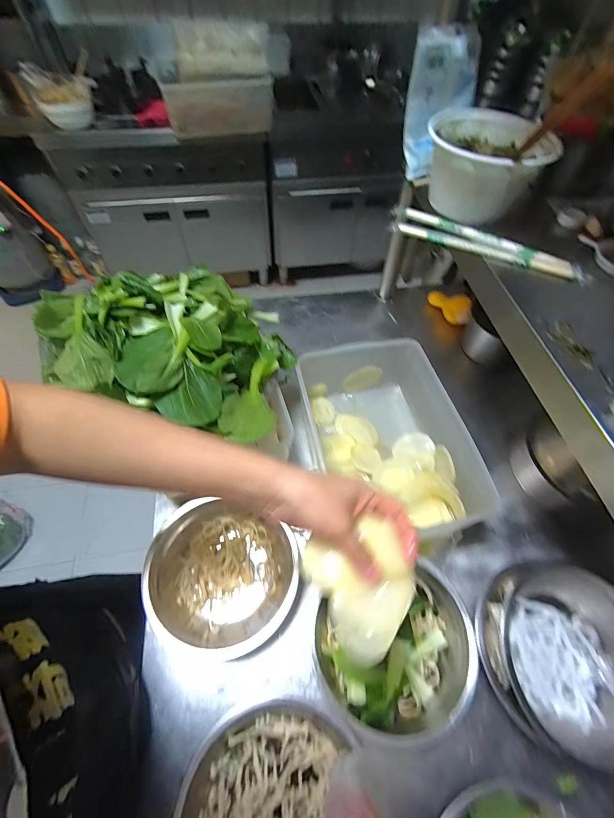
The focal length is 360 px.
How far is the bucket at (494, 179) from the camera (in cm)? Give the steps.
Endpoints: (432, 153), (562, 153)
Real size ≈ 17.7 cm
Size in pixels = 562 − 432 = 130 px
Depth = focal length × real size / size in pixels = 360 × 17.7 / 130 = 49.0 cm
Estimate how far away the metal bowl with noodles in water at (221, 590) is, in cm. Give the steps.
Endpoints: (220, 499), (220, 662)
Real size ≈ 22.1 cm
Size in pixels = 662 − 499 = 163 px
Depth = focal length × real size / size in pixels = 360 × 22.1 / 163 = 48.8 cm
